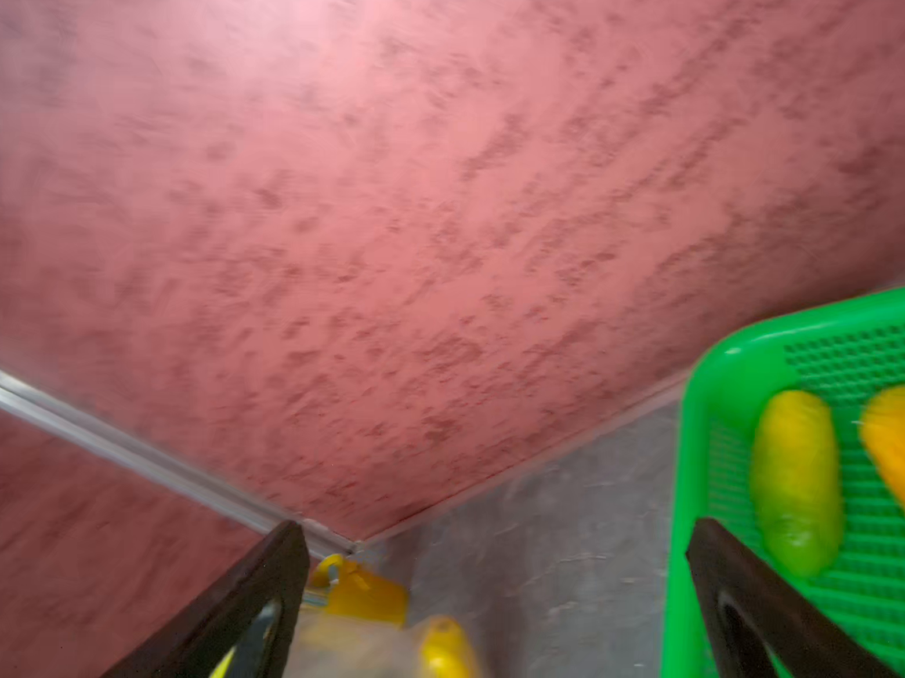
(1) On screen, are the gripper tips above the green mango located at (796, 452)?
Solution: no
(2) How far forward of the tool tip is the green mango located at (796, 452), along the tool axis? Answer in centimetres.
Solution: 14.3
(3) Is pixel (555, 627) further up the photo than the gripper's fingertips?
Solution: no
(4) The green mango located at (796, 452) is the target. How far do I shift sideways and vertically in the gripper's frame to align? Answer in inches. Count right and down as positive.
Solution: +8.0, +4.2
